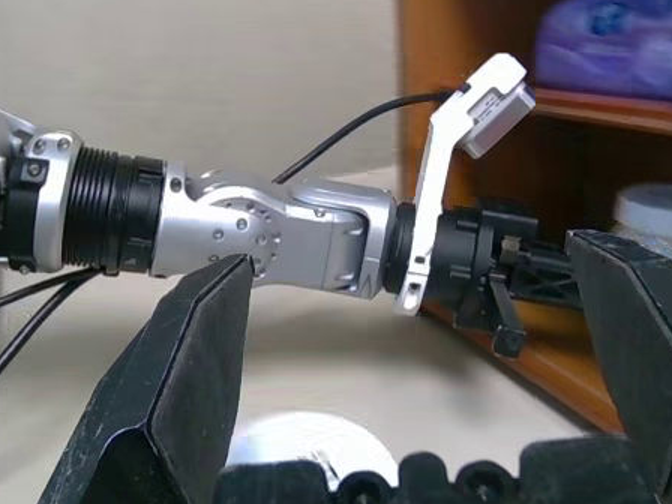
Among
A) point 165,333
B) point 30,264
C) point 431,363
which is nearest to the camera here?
point 165,333

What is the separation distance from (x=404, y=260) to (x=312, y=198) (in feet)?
0.176

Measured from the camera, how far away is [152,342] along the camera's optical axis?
7.9 centimetres

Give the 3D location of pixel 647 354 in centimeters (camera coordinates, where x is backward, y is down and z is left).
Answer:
(-7.9, 1.4, -4.2)

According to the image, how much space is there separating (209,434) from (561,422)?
0.266 m

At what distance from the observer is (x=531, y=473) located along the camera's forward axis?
62 millimetres

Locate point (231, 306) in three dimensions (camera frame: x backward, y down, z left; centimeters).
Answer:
(-9.9, 0.9, 1.7)

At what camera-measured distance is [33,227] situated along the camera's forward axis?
24.7cm

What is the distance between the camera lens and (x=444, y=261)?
29.0 centimetres

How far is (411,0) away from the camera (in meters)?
0.359

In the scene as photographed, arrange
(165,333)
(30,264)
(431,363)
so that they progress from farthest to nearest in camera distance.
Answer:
(431,363) > (30,264) > (165,333)

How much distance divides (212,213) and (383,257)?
8.4cm

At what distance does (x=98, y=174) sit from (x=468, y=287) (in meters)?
0.182

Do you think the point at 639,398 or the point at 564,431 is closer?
the point at 639,398

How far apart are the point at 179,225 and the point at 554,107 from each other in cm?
19.6

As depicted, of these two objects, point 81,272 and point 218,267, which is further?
point 81,272

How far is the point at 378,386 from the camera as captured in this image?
0.331m

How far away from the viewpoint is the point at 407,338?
1.282 ft

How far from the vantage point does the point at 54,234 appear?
249 mm

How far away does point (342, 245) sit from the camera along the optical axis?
0.286 m

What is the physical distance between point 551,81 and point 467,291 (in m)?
0.142

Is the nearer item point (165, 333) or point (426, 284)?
point (165, 333)

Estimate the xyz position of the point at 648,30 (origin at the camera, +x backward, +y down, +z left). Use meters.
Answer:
(-0.280, -0.109, -0.154)
